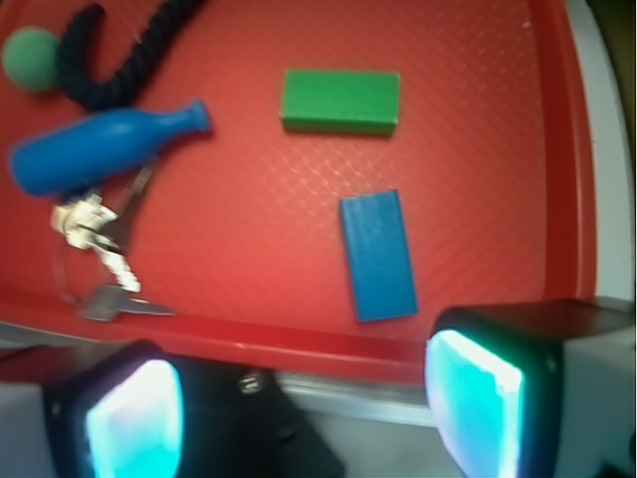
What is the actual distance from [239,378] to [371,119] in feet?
0.505

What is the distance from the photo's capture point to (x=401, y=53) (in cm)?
19.6

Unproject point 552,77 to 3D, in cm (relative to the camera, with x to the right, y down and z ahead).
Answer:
(14.7, -9.8, 17.7)

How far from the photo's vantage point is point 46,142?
179 millimetres

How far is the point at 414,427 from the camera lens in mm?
165

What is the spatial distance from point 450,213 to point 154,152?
17.7cm

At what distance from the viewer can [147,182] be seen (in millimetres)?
198

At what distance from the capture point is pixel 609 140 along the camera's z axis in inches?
7.10

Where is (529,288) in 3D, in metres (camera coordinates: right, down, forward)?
(0.125, 0.025, 0.175)

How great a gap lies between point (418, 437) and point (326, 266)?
0.333 ft

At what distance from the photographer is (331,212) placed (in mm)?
189

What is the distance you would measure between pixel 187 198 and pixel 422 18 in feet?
0.607

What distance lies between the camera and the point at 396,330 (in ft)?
0.583

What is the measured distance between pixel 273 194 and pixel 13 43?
199mm

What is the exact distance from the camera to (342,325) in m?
0.181

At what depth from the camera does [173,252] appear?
0.194m

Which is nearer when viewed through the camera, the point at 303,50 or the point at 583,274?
the point at 583,274

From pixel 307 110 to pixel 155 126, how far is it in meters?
0.087

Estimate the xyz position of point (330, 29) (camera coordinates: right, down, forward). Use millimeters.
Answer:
(18, -135, 201)
